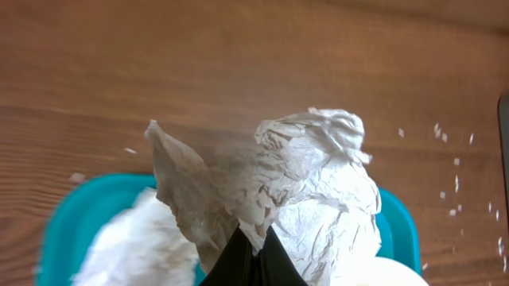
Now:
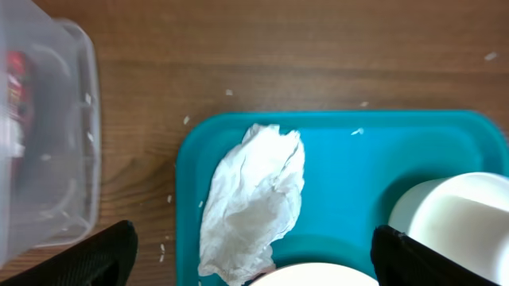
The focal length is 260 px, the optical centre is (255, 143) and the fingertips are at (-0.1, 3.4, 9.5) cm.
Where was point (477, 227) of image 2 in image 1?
out of view
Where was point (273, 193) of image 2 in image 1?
[156, 268]
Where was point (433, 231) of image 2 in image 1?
out of view
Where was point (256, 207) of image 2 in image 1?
[137, 283]
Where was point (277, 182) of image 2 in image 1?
[165, 254]
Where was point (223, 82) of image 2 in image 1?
[127, 138]
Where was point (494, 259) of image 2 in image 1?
out of view
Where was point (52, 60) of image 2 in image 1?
out of view
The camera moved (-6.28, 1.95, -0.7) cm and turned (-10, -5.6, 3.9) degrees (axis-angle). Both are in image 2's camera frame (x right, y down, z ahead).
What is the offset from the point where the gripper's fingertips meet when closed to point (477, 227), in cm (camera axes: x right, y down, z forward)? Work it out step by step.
Match in image 1: out of view, so can't triangulate
Estimated depth ~ 17.0 cm
Right of the camera ~ 14.8 cm
Down from the camera ~ 5.6 cm
From the fingertips = (right, down, depth) - fingertips = (14.8, 5.6, 17.0) - (-0.1, 3.4, 9.5) = (14.9, 2.2, 7.5) cm
Is that point where the fingertips would close? no
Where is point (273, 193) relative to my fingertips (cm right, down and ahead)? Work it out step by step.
Match in image 1: (156, 268)
Lens distortion: small
Corrected for the turn = (156, 268) rotated by (10, 5.6, -3.9) degrees = (196, 218)
Disparity in x = 196 - 273 = -77 px
Pixels from centre = 196 - 255 = -59 px
Depth = (focal length * move right - pixels from centre * move ahead) / disparity = (260 * (-6.28) - (-59) * (-0.7)) / (-77) = (-1632.8 - 41.3) / (-77) = -1674.1 / (-77) = 21.7 cm
Right of the camera = (x - centre x) * depth / focal length = (273 - 255) * 21.7 / 260 = 1.5 cm
Down from the camera = (y - centre y) * depth / focal length = (193 - 143) * 21.7 / 260 = 4.2 cm
From the fingertips = (right, down, depth) - fingertips = (1.5, 4.2, 21.7) - (-0.1, 3.4, 9.5) = (1.6, 0.8, 12.2) cm
Is that point where the fingertips would close? no
